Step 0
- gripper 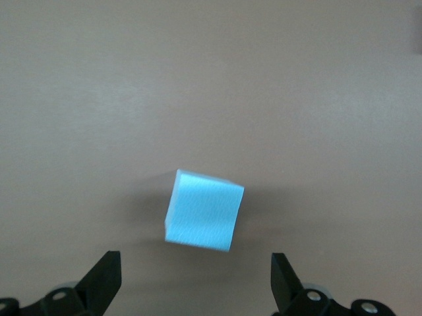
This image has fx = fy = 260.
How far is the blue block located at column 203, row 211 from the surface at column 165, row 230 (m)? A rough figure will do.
0.08 metres
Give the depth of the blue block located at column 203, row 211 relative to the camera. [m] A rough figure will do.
0.21 metres
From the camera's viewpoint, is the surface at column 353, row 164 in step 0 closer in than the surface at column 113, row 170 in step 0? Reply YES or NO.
NO
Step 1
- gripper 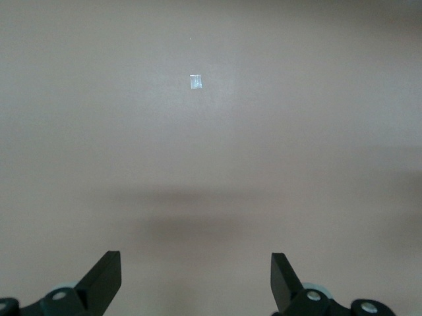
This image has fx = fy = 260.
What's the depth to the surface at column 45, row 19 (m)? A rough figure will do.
0.53 metres
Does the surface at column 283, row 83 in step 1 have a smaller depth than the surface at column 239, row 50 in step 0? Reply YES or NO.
NO
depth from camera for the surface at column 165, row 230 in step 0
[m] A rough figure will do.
0.27 metres
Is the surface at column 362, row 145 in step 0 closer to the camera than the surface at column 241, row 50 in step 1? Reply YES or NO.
YES
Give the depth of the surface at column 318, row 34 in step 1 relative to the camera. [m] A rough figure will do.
0.57 metres
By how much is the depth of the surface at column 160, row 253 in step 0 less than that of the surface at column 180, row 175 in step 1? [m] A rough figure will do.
0.33 metres
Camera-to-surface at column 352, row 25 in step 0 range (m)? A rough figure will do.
0.29 metres
